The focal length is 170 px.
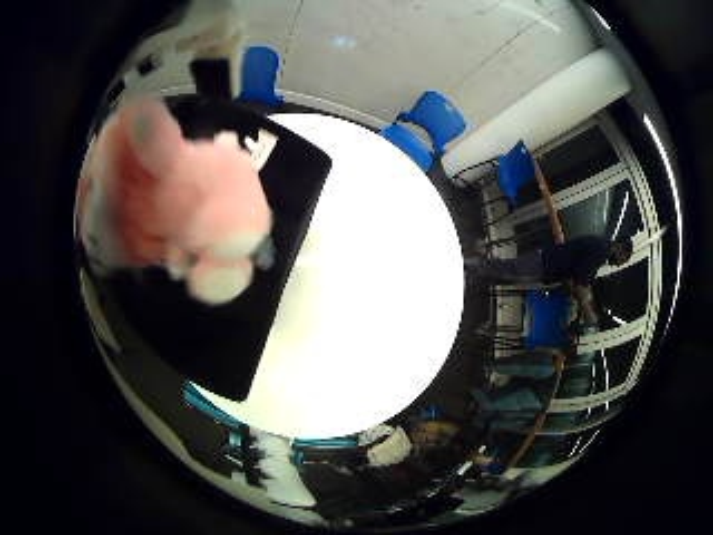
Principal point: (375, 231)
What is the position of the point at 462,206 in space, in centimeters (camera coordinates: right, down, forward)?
(118.1, -29.6, 214.4)

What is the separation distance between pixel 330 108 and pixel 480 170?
1945 mm

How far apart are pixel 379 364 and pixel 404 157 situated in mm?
766

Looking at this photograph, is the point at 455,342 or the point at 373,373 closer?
the point at 373,373

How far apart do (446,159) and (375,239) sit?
2.038 m

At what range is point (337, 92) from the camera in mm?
1440

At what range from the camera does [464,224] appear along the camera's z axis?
80.45 inches

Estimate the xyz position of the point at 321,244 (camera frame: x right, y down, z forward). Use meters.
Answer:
(-0.146, 0.044, 0.427)

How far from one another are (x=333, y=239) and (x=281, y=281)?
0.317m

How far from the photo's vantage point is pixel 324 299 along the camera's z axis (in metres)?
0.387

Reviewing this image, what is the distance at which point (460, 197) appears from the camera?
218.5 cm

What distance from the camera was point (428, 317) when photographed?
0.508 metres

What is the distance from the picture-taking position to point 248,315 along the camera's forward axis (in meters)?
0.123

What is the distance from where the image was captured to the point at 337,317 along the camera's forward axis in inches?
15.25

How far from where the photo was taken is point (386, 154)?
64.0 cm

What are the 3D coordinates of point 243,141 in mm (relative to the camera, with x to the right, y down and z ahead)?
(-181, -117, 170)

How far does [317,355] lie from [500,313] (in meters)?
2.719

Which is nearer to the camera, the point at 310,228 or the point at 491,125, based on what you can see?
the point at 310,228

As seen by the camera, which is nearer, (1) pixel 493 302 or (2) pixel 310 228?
(2) pixel 310 228

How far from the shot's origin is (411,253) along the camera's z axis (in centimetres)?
55.0

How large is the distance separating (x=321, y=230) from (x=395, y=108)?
1826mm

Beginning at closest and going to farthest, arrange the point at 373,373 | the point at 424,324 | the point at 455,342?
the point at 373,373
the point at 424,324
the point at 455,342

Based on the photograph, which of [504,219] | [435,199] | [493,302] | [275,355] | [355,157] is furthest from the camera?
[504,219]
